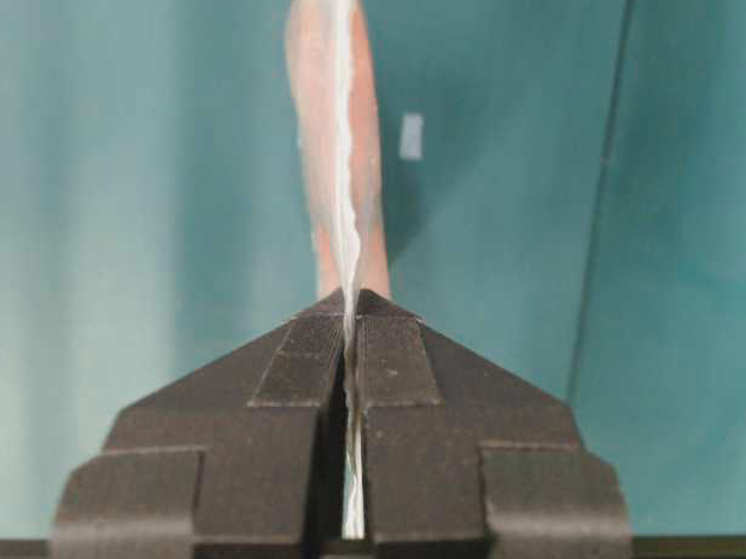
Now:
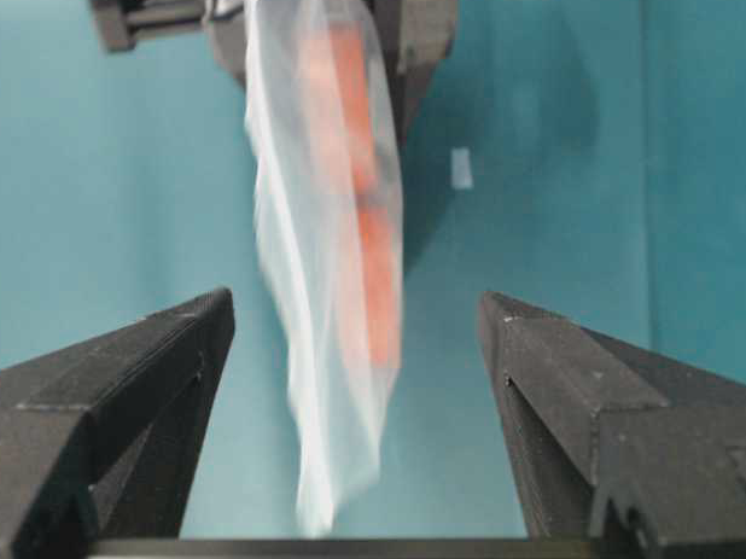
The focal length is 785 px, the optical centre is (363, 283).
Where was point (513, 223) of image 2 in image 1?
[456, 203]
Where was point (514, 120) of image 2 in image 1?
[475, 92]
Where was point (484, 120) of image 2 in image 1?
[443, 87]
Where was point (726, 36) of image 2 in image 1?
[708, 39]
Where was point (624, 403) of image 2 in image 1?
on the gripper
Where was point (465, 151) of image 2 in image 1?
[418, 119]
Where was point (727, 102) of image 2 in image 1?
[695, 108]
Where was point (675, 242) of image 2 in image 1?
[616, 245]
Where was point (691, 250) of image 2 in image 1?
[630, 256]
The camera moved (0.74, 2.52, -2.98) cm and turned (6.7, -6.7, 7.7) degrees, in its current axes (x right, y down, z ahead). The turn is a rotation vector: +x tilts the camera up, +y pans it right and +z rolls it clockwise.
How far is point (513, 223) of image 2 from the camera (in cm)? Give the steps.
In image 1: (456, 203)
Lens distortion: small
Without the rotation = (456, 203) rotated by (-6.7, 6.7, -7.7) degrees = (544, 276)
Disparity in y = 276 - 223 = 53 px
Pixels from centre = 276 - 283 = -7 px
Depth = (focal length * move down - pixels from centre * move ahead) / disparity = (785 * 2.52 - (-7) * (-2.98)) / 53 = (1978.2 - 20.86) / 53 = 1957.34 / 53 = 36.9 cm
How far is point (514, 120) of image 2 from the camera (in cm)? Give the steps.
In image 1: (475, 92)
Lens distortion: small
Without the rotation = (475, 92) rotated by (-6.7, 6.7, -7.7) degrees = (546, 164)
Disparity in y = 164 - 120 = 44 px
Pixels from centre = 164 - 283 = -119 px
Depth = (focal length * move down - pixels from centre * move ahead) / disparity = (785 * 2.52 - (-119) * (-2.98)) / 44 = (1978.2 - 354.62) / 44 = 1623.58 / 44 = 36.9 cm
